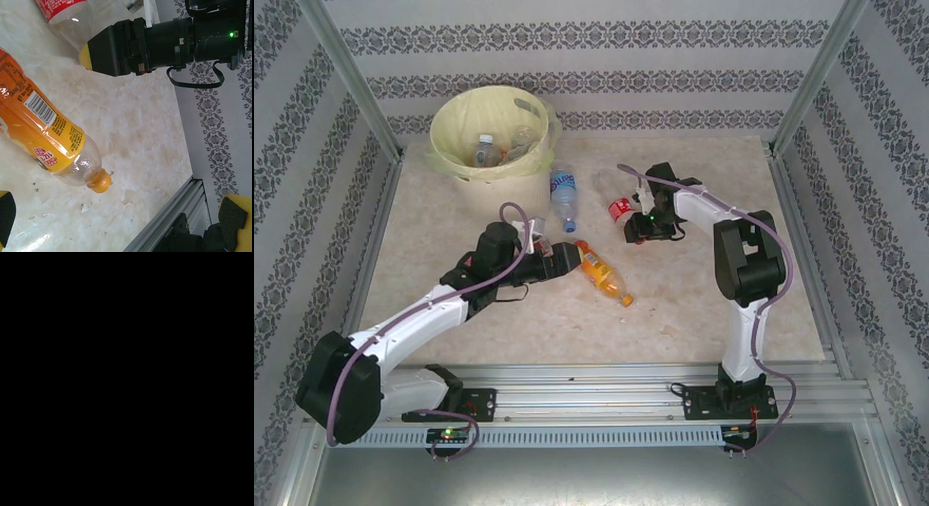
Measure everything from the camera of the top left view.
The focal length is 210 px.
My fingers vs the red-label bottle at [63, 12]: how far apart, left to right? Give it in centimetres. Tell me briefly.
Just about 6.7 cm to the left.
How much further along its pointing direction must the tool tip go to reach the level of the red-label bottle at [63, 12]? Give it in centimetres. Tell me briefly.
22.4 cm forward.
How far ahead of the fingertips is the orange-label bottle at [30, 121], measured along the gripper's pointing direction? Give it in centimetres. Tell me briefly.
10.1 cm or so.
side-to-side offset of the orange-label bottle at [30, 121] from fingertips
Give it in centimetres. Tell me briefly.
Maybe 7.9 cm to the left.
